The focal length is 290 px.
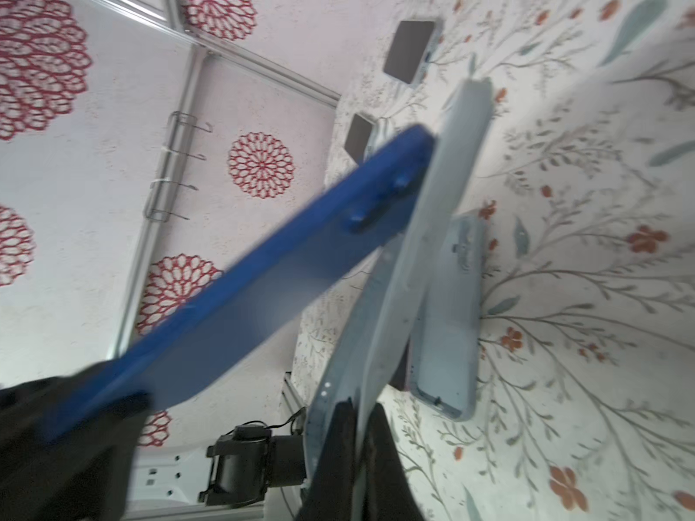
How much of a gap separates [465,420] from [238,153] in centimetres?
76.8

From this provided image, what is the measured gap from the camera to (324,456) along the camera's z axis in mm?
70

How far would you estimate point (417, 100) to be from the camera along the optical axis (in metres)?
0.38

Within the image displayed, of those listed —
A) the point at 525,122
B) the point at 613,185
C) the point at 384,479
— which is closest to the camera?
the point at 384,479

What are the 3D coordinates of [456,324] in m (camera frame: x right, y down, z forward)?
(0.089, 0.048, 0.233)

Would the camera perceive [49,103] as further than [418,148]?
Yes

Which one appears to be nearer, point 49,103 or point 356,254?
point 356,254

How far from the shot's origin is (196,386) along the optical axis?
0.381ft

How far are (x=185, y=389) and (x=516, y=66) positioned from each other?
299mm

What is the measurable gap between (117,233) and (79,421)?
0.73m

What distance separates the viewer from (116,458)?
101mm

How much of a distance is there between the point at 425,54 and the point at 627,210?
314 millimetres

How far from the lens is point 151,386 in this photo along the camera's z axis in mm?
95

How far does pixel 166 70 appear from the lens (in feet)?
2.36

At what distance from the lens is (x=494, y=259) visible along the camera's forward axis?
21.2 centimetres

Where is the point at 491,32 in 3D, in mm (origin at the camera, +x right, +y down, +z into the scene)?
(136, -201, 263)

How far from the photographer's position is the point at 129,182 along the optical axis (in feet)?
2.23

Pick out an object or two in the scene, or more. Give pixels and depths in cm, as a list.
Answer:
- phone (262, 289): 9.0 cm
